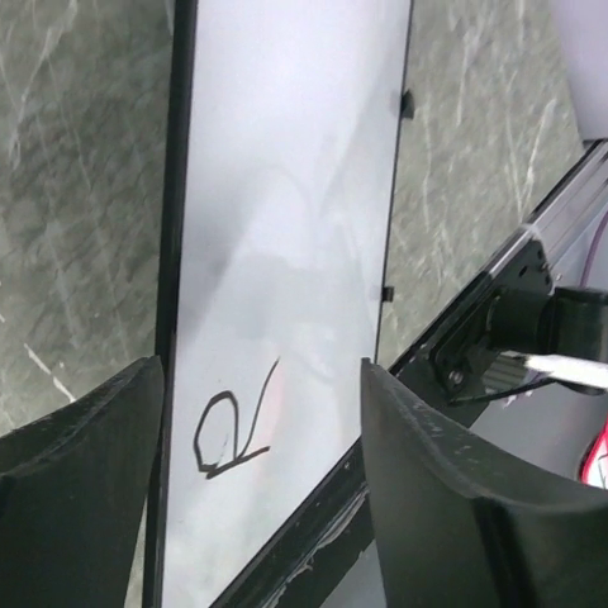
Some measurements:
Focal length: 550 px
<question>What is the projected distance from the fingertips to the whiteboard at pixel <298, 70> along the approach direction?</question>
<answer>Around 0.140 meters.</answer>
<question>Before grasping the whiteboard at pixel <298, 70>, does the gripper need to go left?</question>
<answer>No.</answer>
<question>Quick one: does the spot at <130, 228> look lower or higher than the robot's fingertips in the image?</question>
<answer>Higher.</answer>
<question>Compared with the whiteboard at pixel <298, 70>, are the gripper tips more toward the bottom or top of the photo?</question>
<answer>Bottom.</answer>
